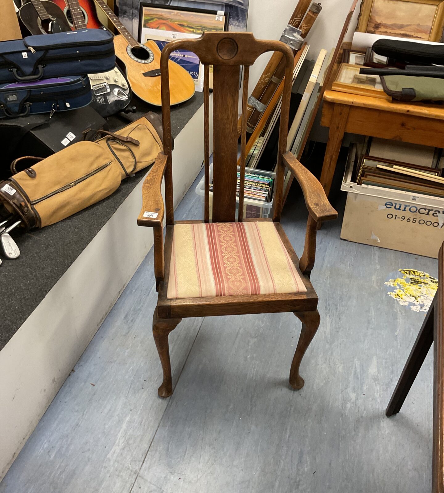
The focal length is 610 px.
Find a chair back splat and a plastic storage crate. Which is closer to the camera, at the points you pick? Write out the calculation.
Chair back splat: at (225, 117), depth ≈ 203.9 cm
Plastic storage crate: at (248, 202), depth ≈ 270.7 cm
Comparison: 203.9 < 270.7
Closer: chair back splat
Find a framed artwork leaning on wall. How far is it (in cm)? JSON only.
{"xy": [179, 29], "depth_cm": 324.0}
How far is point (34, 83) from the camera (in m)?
2.337
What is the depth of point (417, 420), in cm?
205.2
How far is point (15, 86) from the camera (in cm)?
230.1
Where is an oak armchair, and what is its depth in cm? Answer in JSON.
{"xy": [224, 239], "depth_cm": 204.1}
